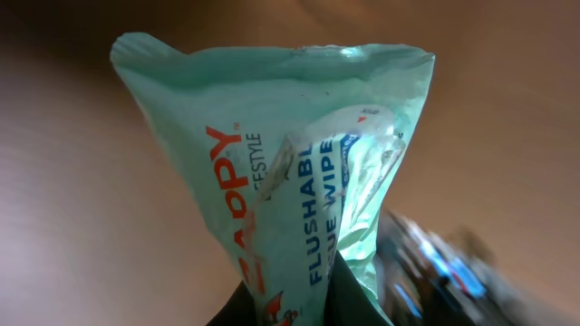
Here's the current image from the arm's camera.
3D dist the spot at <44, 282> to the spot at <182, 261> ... 2.9 inches.
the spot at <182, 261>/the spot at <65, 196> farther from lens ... The spot at <182, 261>.
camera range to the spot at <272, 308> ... 2.5 inches.
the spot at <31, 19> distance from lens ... 3.4 inches.
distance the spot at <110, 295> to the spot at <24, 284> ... 1.7 inches.
